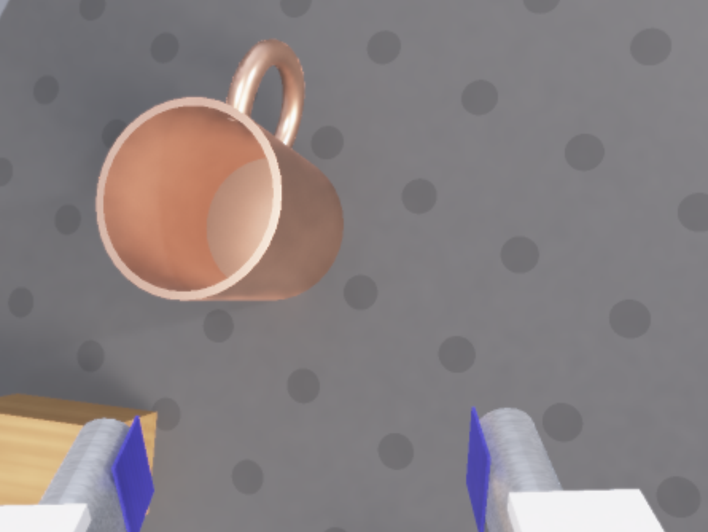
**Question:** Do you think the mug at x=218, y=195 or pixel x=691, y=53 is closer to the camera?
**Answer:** Closer: pixel x=691, y=53

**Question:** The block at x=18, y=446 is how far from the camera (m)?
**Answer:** About 0.28 m from the camera.

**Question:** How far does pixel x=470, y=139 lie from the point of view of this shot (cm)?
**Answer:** About 28 cm from the camera.

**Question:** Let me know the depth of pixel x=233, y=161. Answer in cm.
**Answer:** Around 29 cm.

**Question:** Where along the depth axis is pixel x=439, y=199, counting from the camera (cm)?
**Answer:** 28 cm.

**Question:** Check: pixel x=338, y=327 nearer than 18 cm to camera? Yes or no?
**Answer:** no

